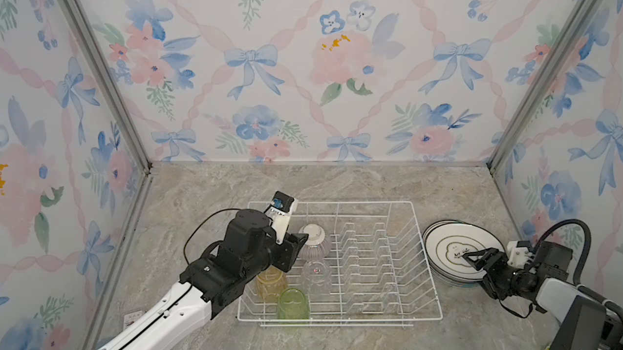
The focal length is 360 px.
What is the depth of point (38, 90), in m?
0.771
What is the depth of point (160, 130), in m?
1.167
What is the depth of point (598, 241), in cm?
83.0
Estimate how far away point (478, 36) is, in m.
0.934
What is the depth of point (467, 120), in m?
1.139
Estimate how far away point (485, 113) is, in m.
1.115
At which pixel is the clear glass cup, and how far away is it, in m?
(316, 274), 0.854 m
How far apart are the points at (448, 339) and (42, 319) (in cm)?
90.7
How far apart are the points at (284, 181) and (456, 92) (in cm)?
57.8
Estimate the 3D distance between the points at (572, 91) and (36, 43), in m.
1.255
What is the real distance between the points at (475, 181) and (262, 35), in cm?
80.1
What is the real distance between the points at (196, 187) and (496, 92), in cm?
94.8
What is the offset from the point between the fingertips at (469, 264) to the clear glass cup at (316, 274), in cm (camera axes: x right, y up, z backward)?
-39.2, -1.0, 7.2
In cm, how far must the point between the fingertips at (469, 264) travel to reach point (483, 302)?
10.4
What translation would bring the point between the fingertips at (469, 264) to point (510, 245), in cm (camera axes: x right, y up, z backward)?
7.9, 5.5, 4.4
